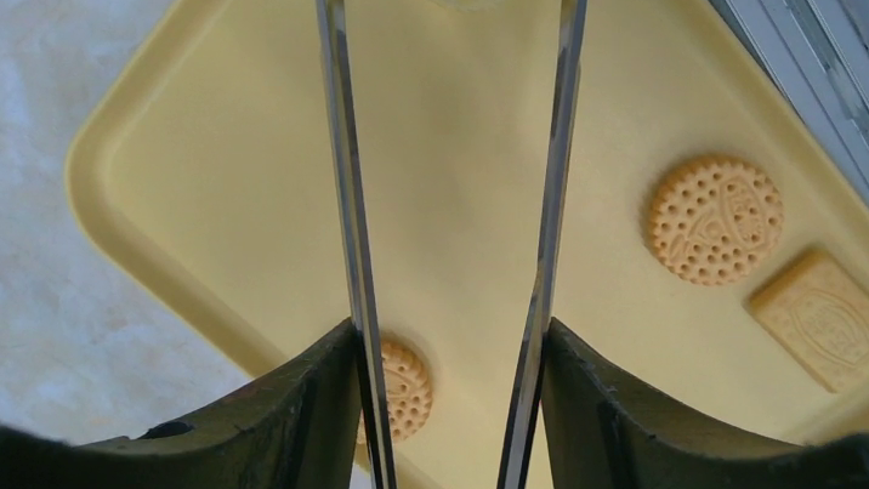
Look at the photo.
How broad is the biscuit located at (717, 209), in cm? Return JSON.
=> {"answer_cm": 4.8}
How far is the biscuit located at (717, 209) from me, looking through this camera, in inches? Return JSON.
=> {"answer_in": 7.5}
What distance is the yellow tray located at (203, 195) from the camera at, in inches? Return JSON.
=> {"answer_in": 8.2}
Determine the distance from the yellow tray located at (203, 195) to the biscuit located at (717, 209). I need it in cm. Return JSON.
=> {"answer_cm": 19.7}
